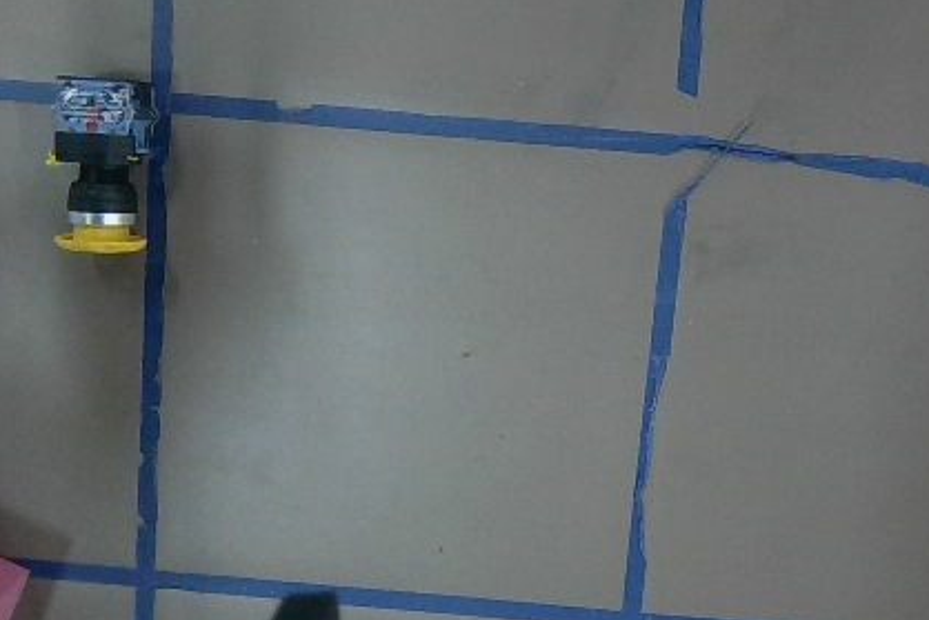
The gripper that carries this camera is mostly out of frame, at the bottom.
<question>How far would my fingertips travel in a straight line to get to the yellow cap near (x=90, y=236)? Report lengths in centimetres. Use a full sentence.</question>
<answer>From the end effector fingertips to the yellow cap near (x=90, y=236) it is 37.7 centimeters.</answer>
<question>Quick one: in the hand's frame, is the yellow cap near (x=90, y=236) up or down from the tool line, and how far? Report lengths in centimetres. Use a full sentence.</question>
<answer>For the arm to point straight at the yellow cap near (x=90, y=236), its up/down shift in the end effector's frame is 2.8 centimeters up.</answer>
